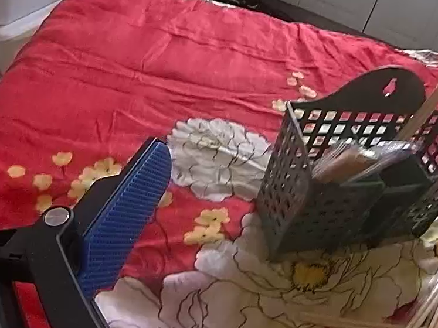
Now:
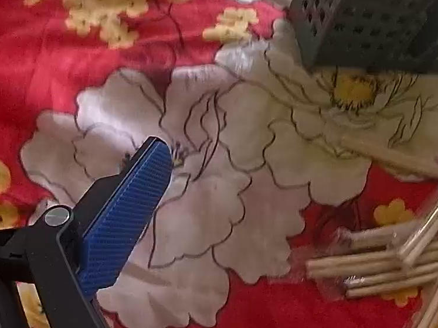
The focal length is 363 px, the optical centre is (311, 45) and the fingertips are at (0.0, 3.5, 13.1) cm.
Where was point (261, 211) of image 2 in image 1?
out of view
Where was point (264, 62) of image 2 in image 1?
[233, 264]
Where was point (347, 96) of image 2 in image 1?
[304, 280]
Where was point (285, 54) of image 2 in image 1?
[251, 254]
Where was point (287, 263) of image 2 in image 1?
out of view
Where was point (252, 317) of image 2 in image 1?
out of view
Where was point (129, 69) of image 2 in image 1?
[130, 277]
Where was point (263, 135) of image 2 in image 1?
[237, 318]
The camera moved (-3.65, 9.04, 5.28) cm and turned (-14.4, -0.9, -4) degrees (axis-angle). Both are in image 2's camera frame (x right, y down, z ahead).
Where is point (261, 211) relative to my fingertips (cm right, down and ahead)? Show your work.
Same point in image 1: out of view, so can't triangulate
Estimated depth ≈ 16.6 cm
Right of the camera ≈ -2.5 cm
Down from the camera ≈ 8.3 cm
From the fingertips = (right, down, depth) - fingertips = (-2.5, 8.3, 16.6) - (0.0, 3.5, 13.1) = (-2.5, 4.8, 3.5) cm
Between the fingers? no
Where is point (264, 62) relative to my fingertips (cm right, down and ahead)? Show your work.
Same point in image 1: (233, 264)
Lens distortion: too large to triangulate
Estimated depth ≈ 22.2 cm
Right of the camera = (x - centre x) · depth / focal length = (264 - 311) · 22.2 / 363 = -2.9 cm
Down from the camera = (y - centre y) · depth / focal length = (62 - 45) · 22.2 / 363 = 1.0 cm
From the fingertips = (right, down, depth) - fingertips = (-2.9, 1.0, 22.2) - (0.0, 3.5, 13.1) = (-2.9, -2.5, 9.1) cm
Between the fingers? no
